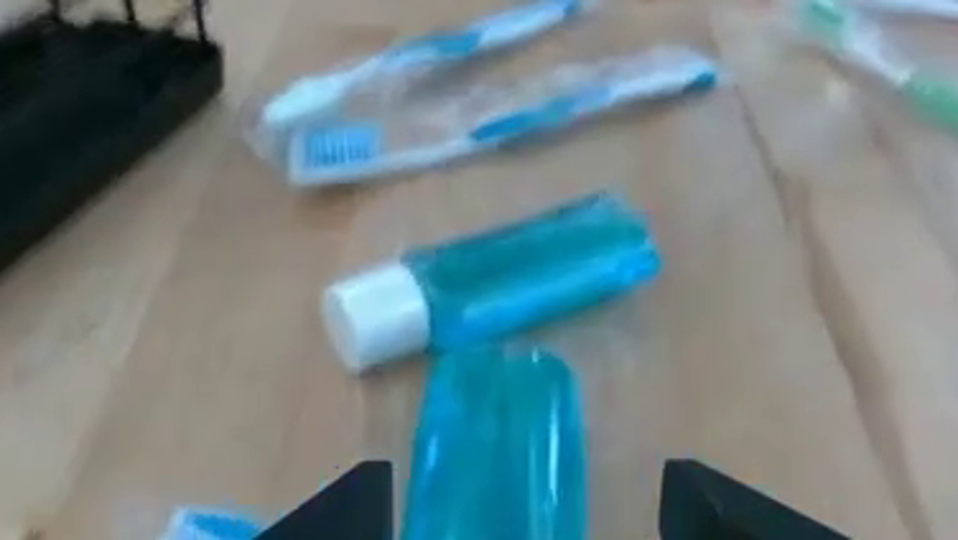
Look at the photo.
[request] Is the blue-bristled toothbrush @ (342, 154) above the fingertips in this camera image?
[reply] Yes.
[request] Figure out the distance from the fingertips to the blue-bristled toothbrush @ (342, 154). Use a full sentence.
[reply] The blue-bristled toothbrush @ (342, 154) lies roughly 17.8 centimeters from the fingertips.
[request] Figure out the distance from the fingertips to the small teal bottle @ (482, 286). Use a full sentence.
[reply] The small teal bottle @ (482, 286) lies roughly 10.6 centimeters from the fingertips.
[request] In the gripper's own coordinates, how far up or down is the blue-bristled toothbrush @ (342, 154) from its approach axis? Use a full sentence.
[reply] The gripper's vertical error to the blue-bristled toothbrush @ (342, 154), expressed in its own frame, is 2.3 centimeters up.
